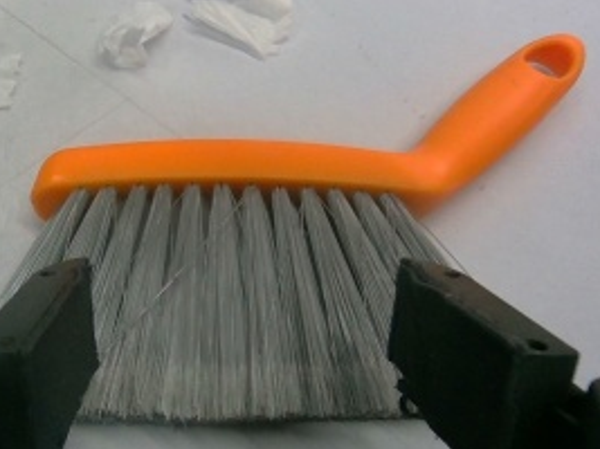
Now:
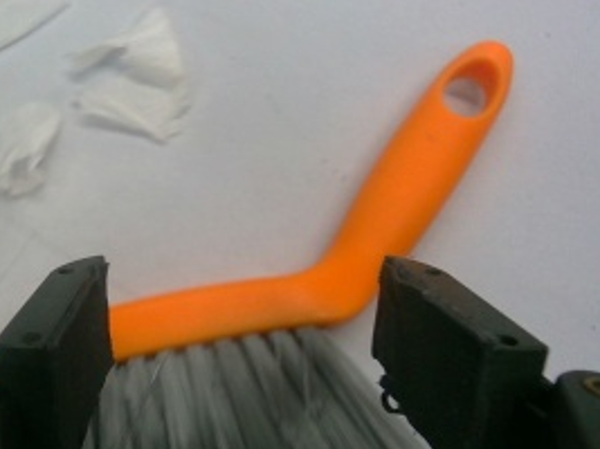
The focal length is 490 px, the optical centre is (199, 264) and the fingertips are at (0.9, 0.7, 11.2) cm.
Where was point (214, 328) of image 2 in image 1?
[298, 176]
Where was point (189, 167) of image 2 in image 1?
[283, 79]
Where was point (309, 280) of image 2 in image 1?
[400, 162]
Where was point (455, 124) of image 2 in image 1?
[536, 77]
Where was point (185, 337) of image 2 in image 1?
[270, 177]
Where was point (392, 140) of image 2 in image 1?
[475, 84]
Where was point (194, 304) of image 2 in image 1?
[284, 151]
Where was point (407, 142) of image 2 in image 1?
[492, 83]
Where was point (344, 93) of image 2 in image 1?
[429, 57]
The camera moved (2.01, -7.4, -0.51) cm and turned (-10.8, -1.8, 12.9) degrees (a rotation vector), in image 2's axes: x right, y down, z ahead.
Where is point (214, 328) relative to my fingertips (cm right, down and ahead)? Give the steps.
Match in image 1: (298, 176)
Lens distortion: small
Without the rotation = (298, 176) rotated by (10.8, 1.8, -12.9) degrees = (286, 52)
Disparity in y = 52 - 328 = -276 px
Pixels from centre = 52 - 264 = -212 px
Depth = (focal length * move down - pixels from centre * move ahead) / disparity = (490 * (-7.4) - (-212) * (-0.51)) / (-276) = (-3626 - 108.12) / (-276) = -3734.12 / (-276) = 13.5 cm
Right of the camera = (x - centre x) * depth / focal length = (214 - 199) * 13.5 / 490 = 0.4 cm
Down from the camera = (y - centre y) * depth / focal length = (328 - 264) * 13.5 / 490 = 1.8 cm
From the fingertips = (right, down, depth) - fingertips = (0.4, 1.8, 13.5) - (0.9, 0.7, 11.2) = (-0.5, 1.1, 2.3) cm
If I closed now, would that point be between the fingertips? no
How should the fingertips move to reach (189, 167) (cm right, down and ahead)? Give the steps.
Match in image 1: (283, 79)
Lens distortion: small
Without the rotation = (283, 79) rotated by (10.8, 1.8, -12.9) degrees = (249, -55)
Disparity in y = -55 - 167 = -222 px
Pixels from centre = -55 - 264 = -319 px
Depth = (focal length * move down - pixels from centre * move ahead) / disparity = (490 * (-7.4) - (-319) * (-0.51)) / (-222) = (-3626 - 162.69) / (-222) = -3788.69 / (-222) = 17.1 cm
Right of the camera = (x - centre x) * depth / focal length = (189 - 199) * 17.1 / 490 = -0.3 cm
Down from the camera = (y - centre y) * depth / focal length = (167 - 264) * 17.1 / 490 = -3.4 cm
From the fingertips = (right, down, depth) - fingertips = (-0.3, -3.4, 17.1) - (0.9, 0.7, 11.2) = (-1.2, -4.1, 5.9) cm
If I closed now, would that point be between the fingertips? no
